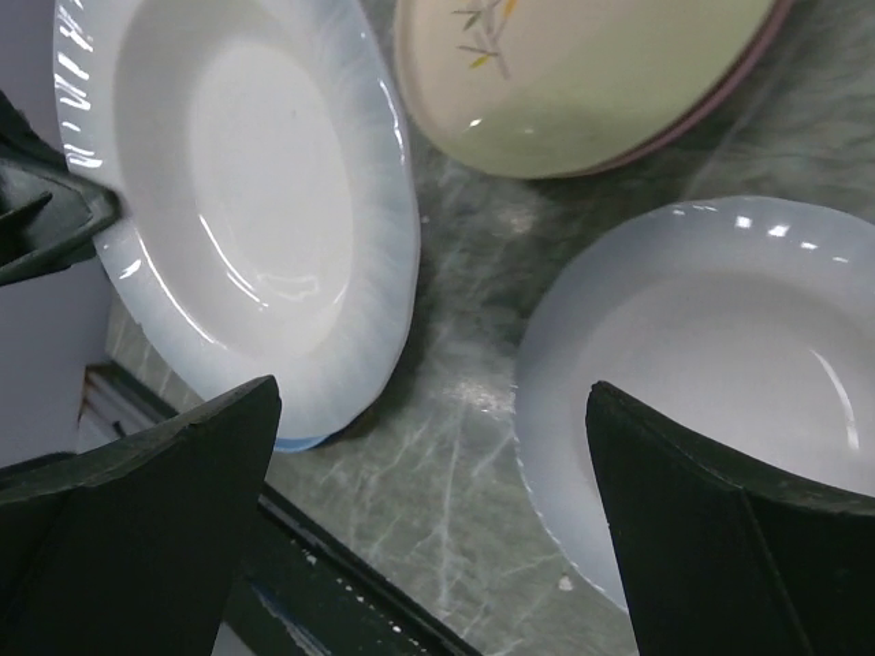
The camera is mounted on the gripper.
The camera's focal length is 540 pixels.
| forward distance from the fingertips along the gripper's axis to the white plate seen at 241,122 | 0.122 meters. |
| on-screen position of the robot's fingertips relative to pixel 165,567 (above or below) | Above. |
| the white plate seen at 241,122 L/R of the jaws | Left. |
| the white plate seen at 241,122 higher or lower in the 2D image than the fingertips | Higher. |
